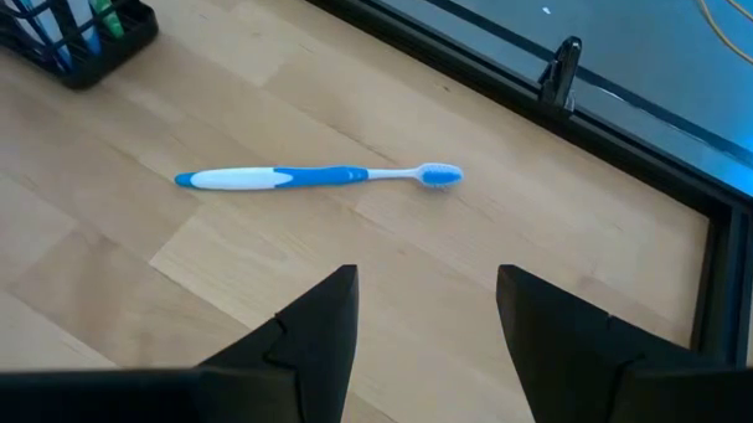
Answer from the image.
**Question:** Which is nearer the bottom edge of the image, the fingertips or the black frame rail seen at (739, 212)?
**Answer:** The fingertips.

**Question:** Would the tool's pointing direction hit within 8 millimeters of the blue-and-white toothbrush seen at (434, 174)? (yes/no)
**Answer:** No.

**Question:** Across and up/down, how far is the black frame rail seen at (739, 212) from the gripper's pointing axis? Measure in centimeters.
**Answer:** Right by 24.1 centimeters, down by 4.6 centimeters.

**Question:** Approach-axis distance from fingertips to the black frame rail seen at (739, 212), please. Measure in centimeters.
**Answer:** Approximately 17.7 centimeters.

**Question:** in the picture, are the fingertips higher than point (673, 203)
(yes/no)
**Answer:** No.

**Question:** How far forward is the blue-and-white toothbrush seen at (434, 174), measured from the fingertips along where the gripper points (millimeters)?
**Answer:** Approximately 161 millimeters.

